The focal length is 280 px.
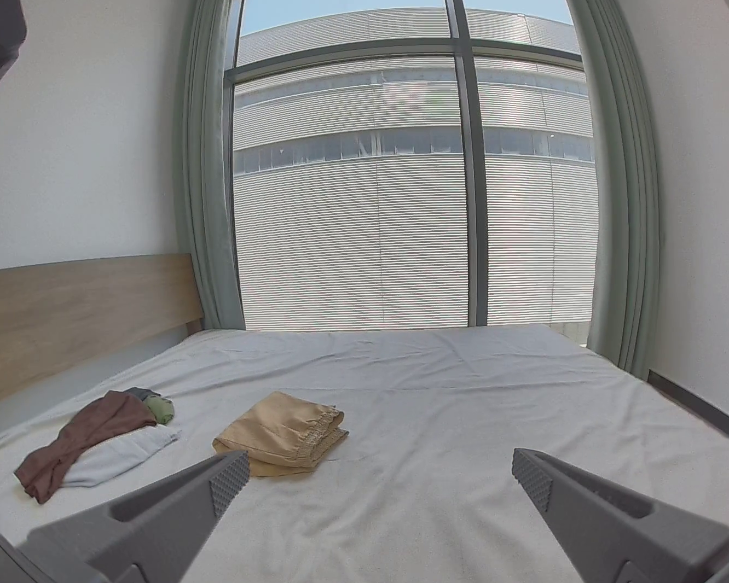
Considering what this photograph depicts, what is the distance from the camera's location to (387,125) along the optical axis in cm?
148.9

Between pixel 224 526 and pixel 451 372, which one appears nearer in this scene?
pixel 224 526

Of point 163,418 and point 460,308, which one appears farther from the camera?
point 460,308

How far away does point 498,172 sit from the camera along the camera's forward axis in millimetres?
1366

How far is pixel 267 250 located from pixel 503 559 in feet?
5.539

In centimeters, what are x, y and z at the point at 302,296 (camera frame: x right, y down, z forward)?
(-36.1, 2.8, 163.7)

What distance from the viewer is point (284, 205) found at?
1.605 meters

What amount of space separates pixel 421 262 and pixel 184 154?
153.3cm

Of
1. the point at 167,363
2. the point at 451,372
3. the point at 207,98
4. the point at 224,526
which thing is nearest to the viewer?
the point at 224,526

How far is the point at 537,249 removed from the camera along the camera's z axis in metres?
1.375

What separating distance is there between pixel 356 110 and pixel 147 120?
1186 mm

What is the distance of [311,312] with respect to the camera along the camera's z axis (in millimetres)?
1638

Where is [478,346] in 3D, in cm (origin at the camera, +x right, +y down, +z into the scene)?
(47.4, 22.6, 111.5)

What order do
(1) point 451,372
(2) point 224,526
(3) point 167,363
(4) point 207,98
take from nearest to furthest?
(2) point 224,526 → (1) point 451,372 → (3) point 167,363 → (4) point 207,98

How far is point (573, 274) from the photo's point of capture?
4.421 feet

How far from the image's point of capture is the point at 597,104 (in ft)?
3.645

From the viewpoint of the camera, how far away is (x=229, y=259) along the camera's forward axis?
5.065ft

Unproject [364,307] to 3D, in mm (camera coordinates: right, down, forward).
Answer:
(-1, 91, 1606)

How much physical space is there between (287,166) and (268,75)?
2.212 ft

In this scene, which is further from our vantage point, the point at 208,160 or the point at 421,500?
the point at 208,160

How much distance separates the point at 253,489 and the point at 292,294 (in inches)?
50.23

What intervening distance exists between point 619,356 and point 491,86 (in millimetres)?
1707

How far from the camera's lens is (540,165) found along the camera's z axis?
132.4cm
